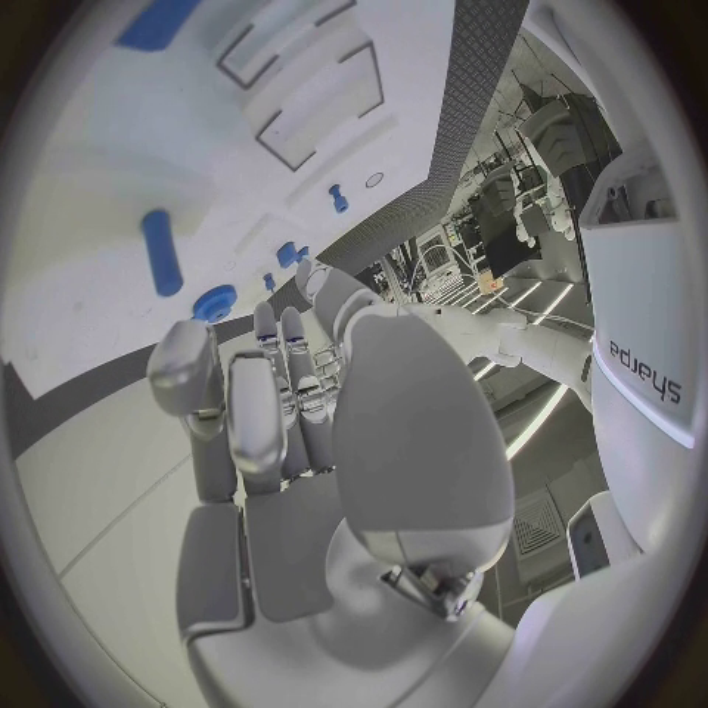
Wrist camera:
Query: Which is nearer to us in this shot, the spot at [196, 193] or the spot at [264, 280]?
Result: the spot at [196, 193]
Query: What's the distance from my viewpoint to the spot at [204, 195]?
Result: about 0.088 m
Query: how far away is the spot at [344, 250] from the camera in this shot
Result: about 0.358 m
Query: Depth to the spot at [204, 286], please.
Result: about 0.176 m
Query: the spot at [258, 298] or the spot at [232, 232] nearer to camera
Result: the spot at [232, 232]
